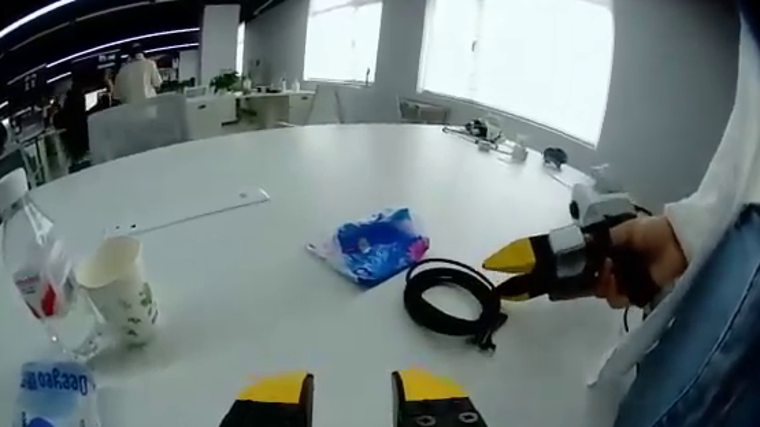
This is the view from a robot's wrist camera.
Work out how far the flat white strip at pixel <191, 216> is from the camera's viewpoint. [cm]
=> I'd estimate 39.8 cm.
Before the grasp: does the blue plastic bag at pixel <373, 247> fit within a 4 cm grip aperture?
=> no
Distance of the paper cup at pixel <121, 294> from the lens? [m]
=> It's about 0.165 m away.
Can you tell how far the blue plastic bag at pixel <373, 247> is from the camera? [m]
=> Maybe 0.351 m.
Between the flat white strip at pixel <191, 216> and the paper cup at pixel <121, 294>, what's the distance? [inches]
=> Around 10.2 in.
